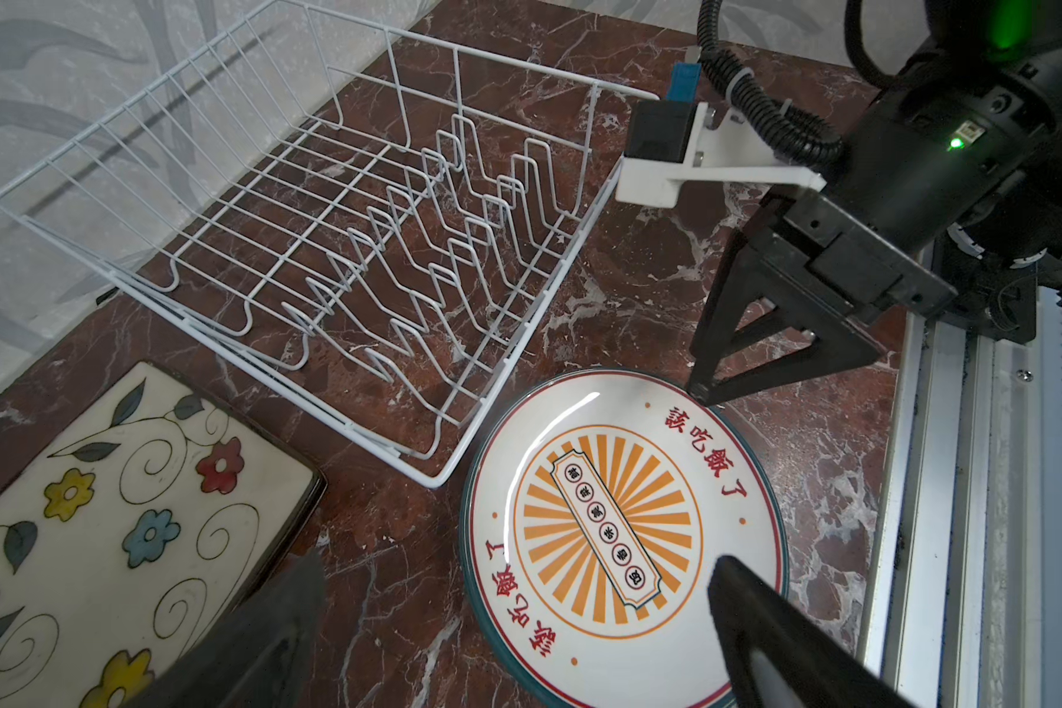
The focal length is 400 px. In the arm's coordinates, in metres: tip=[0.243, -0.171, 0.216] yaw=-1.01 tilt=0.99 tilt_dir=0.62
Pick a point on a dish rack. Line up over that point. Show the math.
Dish rack: pixel (358, 256)
Where the gripper would land: (538, 593)
Gap right in the image ≈ -0.172 m
Gap up in the image ≈ 0.282 m
Image right, in the arm's axes = (cos(yaw), sin(yaw)) = (cos(-1.01), sin(-1.01)) = (0.532, -0.847)
Image up, in the arm's axes = (-sin(yaw), cos(yaw)) = (0.847, 0.532)
Move = gap right × image right + gap up × image up = -0.172 × (0.532, -0.847) + 0.282 × (0.847, 0.532) = (0.147, 0.296) m
Goal = tip + move = (0.243, -0.171) + (0.147, 0.296) = (0.390, 0.125) m
Distance to move = √(0.147² + 0.296²) = 0.330 m
Lined up already (within 0.02 m)? 0.330 ≥ 0.02, so no
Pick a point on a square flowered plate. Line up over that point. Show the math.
Square flowered plate: pixel (153, 510)
Where the gripper would land: (538, 593)
Gap right in the image ≈ -0.273 m
Gap up in the image ≈ 0.052 m
Image right, in the arm's axes = (cos(yaw), sin(yaw)) = (cos(-1.01), sin(-1.01)) = (0.532, -0.847)
Image up, in the arm's axes = (-sin(yaw), cos(yaw)) = (0.847, 0.532)
Move = gap right × image right + gap up × image up = -0.273 × (0.532, -0.847) + 0.052 × (0.847, 0.532) = (-0.101, 0.259) m
Goal = tip + move = (0.243, -0.171) + (-0.101, 0.259) = (0.142, 0.088) m
Distance to move = √((-0.101)² + 0.259²) = 0.278 m
Lined up already (within 0.02 m)? 0.278 ≥ 0.02, so no
